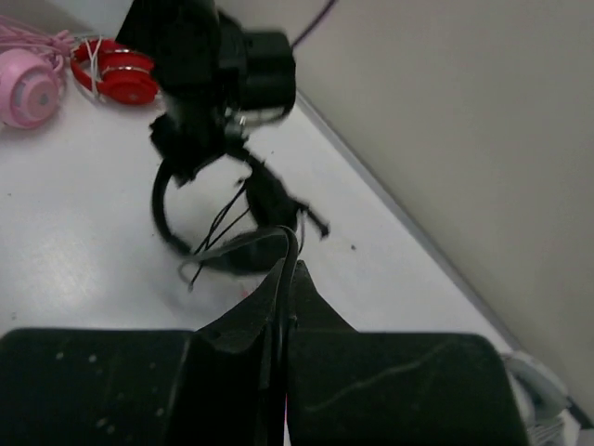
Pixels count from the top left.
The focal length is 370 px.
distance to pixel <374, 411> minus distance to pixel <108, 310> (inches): -16.9
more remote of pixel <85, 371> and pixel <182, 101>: pixel <182, 101>
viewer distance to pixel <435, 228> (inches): 30.2
